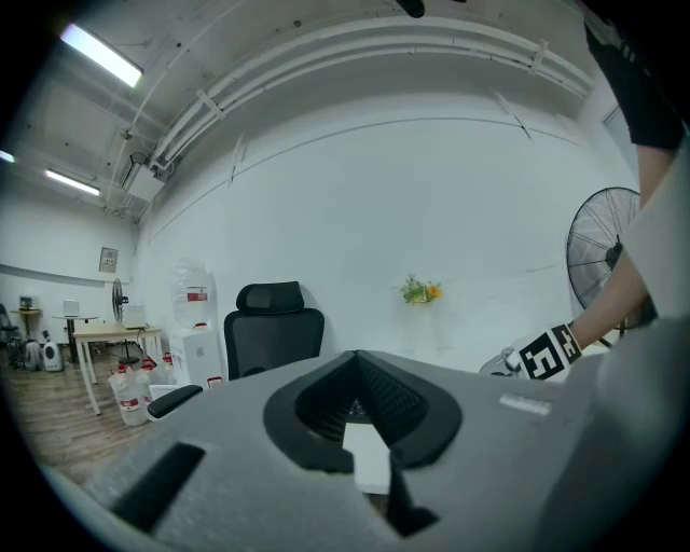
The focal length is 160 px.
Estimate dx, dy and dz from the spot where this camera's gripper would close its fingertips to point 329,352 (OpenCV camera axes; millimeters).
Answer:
(-102, 344, 665)

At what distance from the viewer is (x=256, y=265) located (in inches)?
37.33

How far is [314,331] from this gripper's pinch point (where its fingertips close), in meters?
0.686

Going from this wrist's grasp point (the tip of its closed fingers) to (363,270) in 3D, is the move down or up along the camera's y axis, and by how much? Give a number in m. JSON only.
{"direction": "up", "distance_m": 0.071}

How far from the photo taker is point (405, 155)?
2.583 ft

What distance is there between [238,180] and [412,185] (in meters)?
1.351

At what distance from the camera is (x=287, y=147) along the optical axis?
3.346ft

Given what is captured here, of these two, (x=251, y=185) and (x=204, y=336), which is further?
(x=251, y=185)

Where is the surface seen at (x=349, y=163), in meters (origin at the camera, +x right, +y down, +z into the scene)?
(0.012, -0.664, 0.866)

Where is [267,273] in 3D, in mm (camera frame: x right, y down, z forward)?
(-480, -3, 918)

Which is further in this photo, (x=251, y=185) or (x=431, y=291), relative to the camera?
(x=251, y=185)

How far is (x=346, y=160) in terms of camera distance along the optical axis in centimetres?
87.5

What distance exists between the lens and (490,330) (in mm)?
599

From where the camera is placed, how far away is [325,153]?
36.27 inches

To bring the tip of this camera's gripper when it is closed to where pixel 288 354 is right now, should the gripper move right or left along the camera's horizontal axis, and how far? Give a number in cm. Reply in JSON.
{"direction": "left", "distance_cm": 28.5}

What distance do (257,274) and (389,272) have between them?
0.787m

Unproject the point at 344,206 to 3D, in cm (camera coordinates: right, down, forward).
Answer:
(-1.9, -36.5, 84.1)

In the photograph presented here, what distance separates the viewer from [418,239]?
28.71 inches

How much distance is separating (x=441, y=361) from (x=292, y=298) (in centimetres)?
77.0

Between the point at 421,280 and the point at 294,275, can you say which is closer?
the point at 421,280

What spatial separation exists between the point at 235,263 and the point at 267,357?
699 mm

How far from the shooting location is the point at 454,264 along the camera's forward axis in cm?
67.6

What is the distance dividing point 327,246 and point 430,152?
0.817 meters

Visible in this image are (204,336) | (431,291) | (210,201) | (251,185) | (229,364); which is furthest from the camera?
(210,201)

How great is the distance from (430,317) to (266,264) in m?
0.936

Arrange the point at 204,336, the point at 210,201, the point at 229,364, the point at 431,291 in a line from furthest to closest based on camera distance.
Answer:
1. the point at 210,201
2. the point at 204,336
3. the point at 229,364
4. the point at 431,291

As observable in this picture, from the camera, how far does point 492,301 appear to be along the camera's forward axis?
61.2 cm
